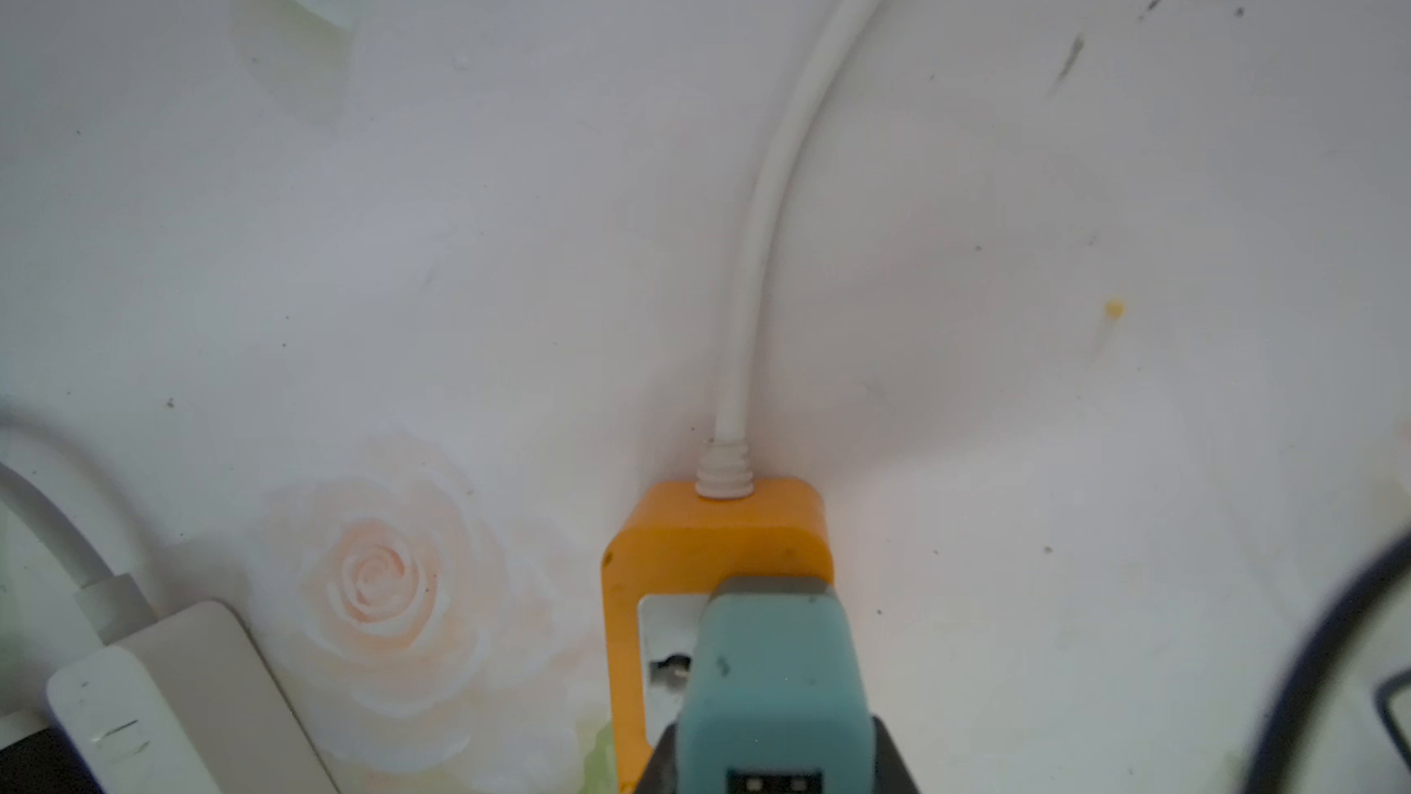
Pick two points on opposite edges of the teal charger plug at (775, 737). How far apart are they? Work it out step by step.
Real span: about 2.7 cm
Opposite edges: (675, 737), (875, 737)
Span in the image = 875 - 675 = 200 px
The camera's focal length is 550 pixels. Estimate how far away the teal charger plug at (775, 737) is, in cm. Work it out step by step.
Depth = focal length * real span / span in the image = 550 * 2.7 / 200 = 7.4 cm
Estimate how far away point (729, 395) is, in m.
0.142
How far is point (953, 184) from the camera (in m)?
0.129
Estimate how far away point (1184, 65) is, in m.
0.119
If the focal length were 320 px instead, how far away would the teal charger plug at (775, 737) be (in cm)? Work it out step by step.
Depth = focal length * real span / span in the image = 320 * 2.7 / 200 = 4.3 cm
